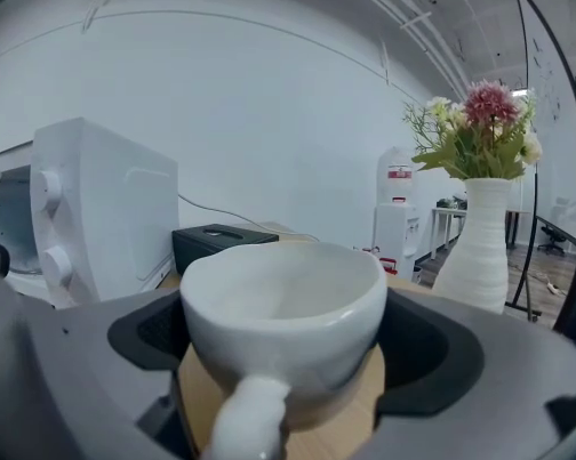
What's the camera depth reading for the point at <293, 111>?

roughly 0.95 metres

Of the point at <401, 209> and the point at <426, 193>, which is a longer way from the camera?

the point at <426, 193>

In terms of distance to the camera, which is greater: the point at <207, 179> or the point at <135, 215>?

the point at <207, 179>

